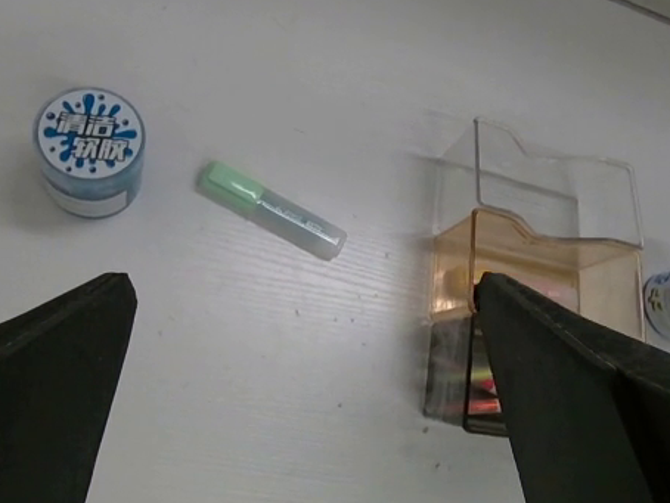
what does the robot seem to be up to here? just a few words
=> tidying desk items into an organizer
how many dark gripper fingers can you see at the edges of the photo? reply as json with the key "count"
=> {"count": 2}
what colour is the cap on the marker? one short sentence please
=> the marker's cap is light green.
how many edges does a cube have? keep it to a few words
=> twelve edges
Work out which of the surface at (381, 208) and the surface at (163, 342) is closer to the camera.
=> the surface at (163, 342)
